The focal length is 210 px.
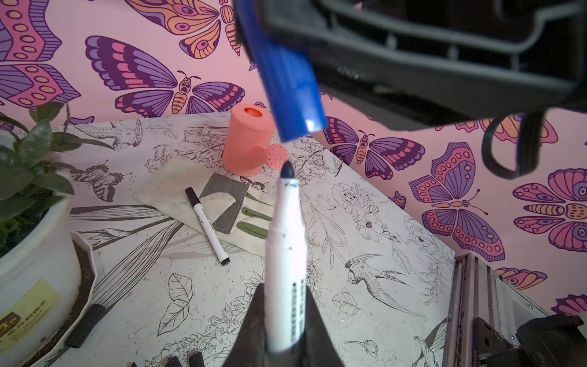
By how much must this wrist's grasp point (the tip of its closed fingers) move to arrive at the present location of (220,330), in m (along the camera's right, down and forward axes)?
(-0.074, 0.123, 0.158)

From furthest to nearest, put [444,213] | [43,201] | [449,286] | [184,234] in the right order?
[444,213] > [449,286] > [184,234] > [43,201]

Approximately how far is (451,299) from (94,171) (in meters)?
0.703

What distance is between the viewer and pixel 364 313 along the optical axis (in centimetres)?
33.2

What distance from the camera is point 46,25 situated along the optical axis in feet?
1.040

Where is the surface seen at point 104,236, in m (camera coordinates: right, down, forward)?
(-0.241, 0.073, 0.280)

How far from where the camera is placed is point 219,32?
0.501 metres

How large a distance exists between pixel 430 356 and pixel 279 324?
16.23 inches

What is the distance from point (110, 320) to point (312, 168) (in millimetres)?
482

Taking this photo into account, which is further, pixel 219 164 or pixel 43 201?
pixel 219 164

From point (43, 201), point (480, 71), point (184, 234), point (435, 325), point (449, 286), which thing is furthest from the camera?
point (449, 286)

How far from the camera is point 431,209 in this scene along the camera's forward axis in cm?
58.4

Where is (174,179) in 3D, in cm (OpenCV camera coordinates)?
(-19.7, 0.1, 37.9)

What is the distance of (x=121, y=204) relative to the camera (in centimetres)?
32.0

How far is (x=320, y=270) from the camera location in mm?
361

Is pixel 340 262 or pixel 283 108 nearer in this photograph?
pixel 283 108

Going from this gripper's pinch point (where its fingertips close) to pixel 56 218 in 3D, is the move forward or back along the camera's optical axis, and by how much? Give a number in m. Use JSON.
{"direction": "forward", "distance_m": 0.053}

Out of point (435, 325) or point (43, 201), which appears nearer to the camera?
point (43, 201)

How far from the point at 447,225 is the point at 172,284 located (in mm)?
673

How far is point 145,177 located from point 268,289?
39.3 cm

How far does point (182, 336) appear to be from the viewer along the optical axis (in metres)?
0.236

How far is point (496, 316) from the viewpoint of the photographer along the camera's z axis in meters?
0.424

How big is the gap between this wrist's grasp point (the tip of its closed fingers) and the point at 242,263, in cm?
24.5

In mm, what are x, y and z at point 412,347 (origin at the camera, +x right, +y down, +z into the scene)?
(205, 246, 321)

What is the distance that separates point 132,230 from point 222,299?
6.30 inches

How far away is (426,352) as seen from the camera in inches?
12.72

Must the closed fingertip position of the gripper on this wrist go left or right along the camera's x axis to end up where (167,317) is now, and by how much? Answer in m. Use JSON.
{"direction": "left", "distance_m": 0.133}
